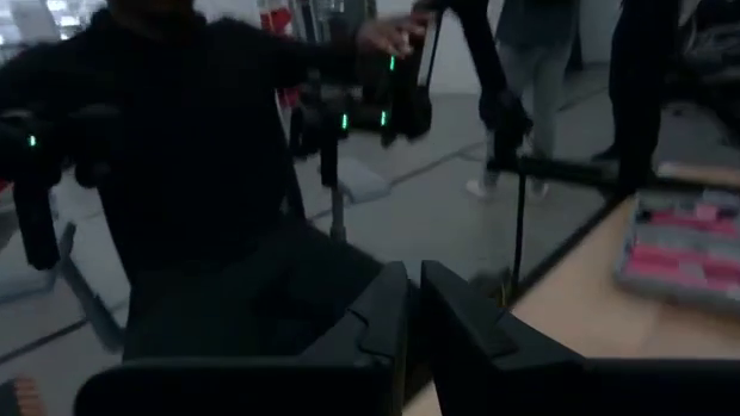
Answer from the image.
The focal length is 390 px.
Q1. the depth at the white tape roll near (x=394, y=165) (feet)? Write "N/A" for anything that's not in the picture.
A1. N/A

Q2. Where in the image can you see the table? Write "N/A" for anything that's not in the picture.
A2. (x=575, y=279)

